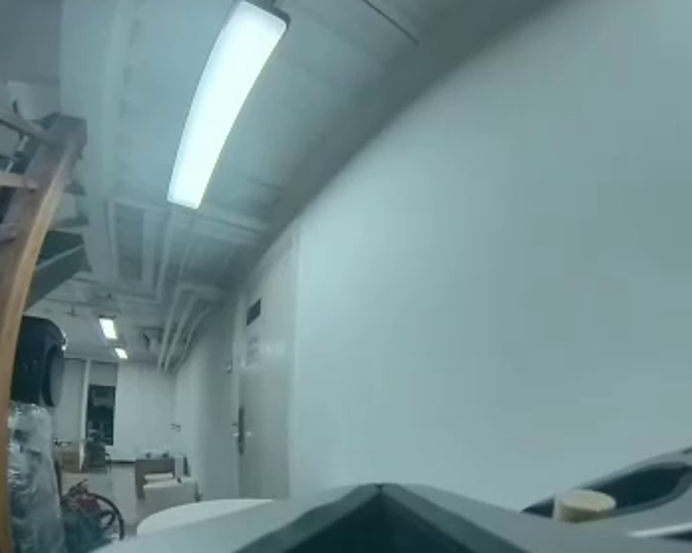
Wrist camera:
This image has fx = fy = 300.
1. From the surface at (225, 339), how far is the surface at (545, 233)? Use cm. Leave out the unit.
244.7
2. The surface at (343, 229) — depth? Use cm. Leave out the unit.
121.2
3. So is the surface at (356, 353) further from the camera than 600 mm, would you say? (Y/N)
Y
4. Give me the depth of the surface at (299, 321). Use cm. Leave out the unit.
133.6
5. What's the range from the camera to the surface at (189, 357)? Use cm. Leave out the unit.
367.6
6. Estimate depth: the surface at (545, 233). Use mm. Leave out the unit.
539
